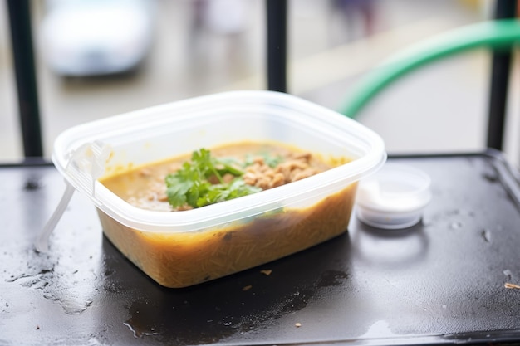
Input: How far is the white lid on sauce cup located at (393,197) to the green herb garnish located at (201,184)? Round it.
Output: About 11 centimeters.
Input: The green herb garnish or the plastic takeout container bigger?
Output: The plastic takeout container wins.
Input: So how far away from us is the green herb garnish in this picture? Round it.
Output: About 58 centimeters from the camera.
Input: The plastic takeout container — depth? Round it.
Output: I'd estimate 55 centimeters.
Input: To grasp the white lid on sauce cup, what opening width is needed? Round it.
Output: Somewhere near 5 centimeters.
